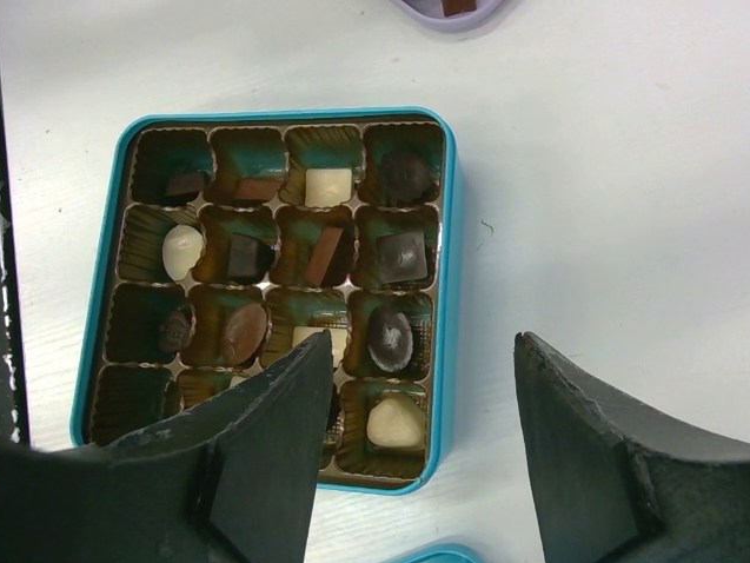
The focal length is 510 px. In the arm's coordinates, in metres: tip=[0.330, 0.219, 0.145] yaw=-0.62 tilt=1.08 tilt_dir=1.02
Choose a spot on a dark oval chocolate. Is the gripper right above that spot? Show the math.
Dark oval chocolate: at (390, 330)
Where the gripper would land: (446, 356)
Offset right in the picture ≈ -0.030 m
Offset up in the picture ≈ 0.015 m
Picture right, in the arm's axes = (cos(yaw), sin(yaw)) = (cos(-0.62), sin(-0.62)) = (0.814, -0.581)
Picture up, in the arm's axes = (-sin(yaw), cos(yaw)) = (0.581, 0.814)
Move = offset right × picture right + offset up × picture up = -0.030 × (0.814, -0.581) + 0.015 × (0.581, 0.814) = (-0.016, 0.030) m
New position = tip + move = (0.330, 0.219) + (-0.016, 0.030) = (0.314, 0.249) m
Distance to move = √((-0.016)² + 0.030²) = 0.034 m
Lined up (within 0.02 m)? 0.034 ≥ 0.02, so no
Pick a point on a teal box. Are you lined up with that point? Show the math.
Teal box: at (240, 158)
Where the gripper would land: (446, 356)
Offset right in the picture ≈ -0.119 m
Offset up in the picture ≈ 0.114 m
Picture right, in the arm's axes = (cos(yaw), sin(yaw)) = (cos(-0.62), sin(-0.62)) = (0.814, -0.581)
Picture up, in the arm's axes = (-sin(yaw), cos(yaw)) = (0.581, 0.814)
Move = offset right × picture right + offset up × picture up = -0.119 × (0.814, -0.581) + 0.114 × (0.581, 0.814) = (-0.031, 0.162) m
New position = tip + move = (0.330, 0.219) + (-0.031, 0.162) = (0.299, 0.381) m
Distance to move = √((-0.031)² + 0.162²) = 0.165 m
Lined up (within 0.02 m)? 0.165 ≥ 0.02, so no
